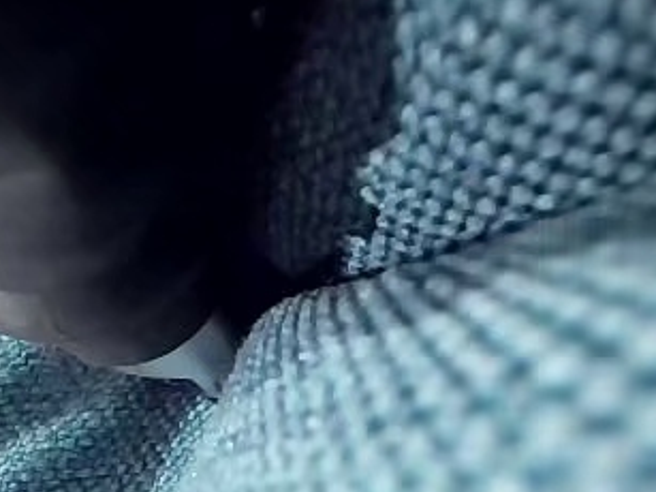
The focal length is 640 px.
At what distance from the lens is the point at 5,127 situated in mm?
47

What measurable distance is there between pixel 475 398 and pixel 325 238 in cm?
2.3

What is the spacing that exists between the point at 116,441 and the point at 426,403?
4.3 centimetres

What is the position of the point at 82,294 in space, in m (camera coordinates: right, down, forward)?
(-0.024, 0.005, 0.061)

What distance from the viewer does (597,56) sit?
48 millimetres

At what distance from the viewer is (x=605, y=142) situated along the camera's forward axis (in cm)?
5.1

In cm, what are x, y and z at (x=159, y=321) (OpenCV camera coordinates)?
(-1.8, 0.8, 6.6)

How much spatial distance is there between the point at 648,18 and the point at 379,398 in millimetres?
32

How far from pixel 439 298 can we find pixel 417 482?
17 mm

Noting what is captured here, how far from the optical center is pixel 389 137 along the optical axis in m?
0.058

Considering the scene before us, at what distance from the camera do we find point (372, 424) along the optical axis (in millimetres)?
53

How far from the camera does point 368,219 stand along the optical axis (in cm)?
6.2

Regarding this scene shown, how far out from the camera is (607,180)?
5.2cm

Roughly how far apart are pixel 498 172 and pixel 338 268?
0.061 ft

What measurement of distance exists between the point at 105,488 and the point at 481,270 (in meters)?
0.050

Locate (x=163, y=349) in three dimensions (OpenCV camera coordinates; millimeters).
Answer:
(-18, 11, 68)

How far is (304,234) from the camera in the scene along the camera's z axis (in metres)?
0.066

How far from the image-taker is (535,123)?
52 mm
